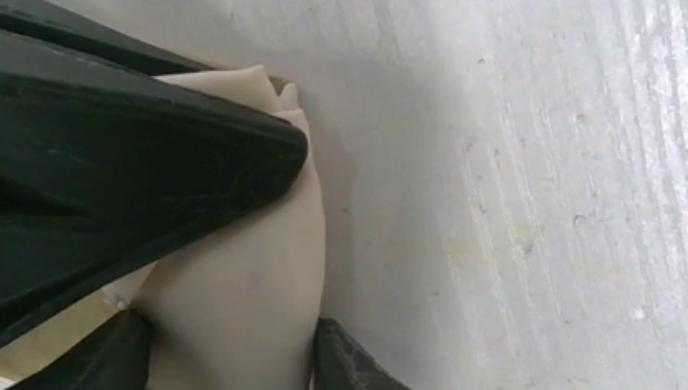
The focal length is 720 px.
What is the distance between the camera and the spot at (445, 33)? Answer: 13.0 cm
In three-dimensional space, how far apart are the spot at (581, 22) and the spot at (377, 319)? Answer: 6.6 cm
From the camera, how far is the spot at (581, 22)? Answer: 12.6 cm
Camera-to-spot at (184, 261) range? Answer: 12.8 cm
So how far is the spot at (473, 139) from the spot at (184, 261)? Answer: 5.7 cm
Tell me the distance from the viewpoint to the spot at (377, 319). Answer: 14.7 cm
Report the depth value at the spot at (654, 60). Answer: 12.6 cm
